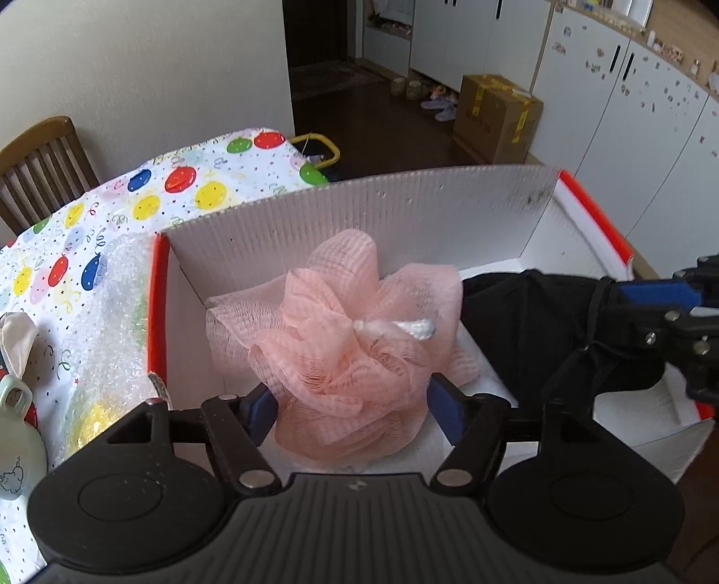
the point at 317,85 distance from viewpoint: 212.0 centimetres.
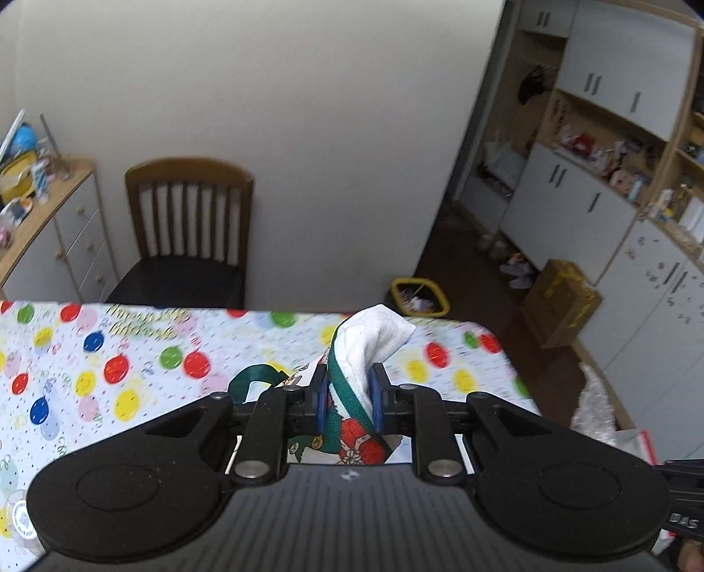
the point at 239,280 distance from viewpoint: 106.4 centimetres.
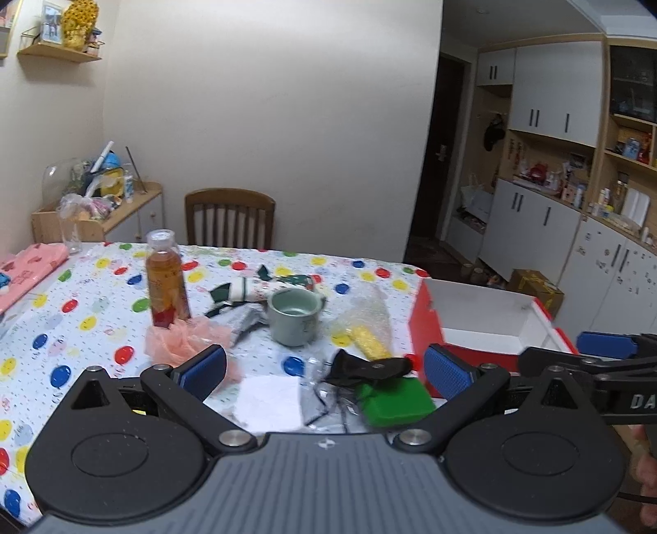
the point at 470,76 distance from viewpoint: 247.4 centimetres.
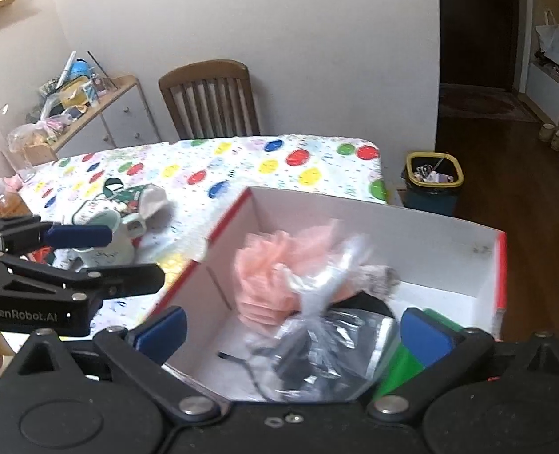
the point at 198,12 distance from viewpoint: 107.8 centimetres.
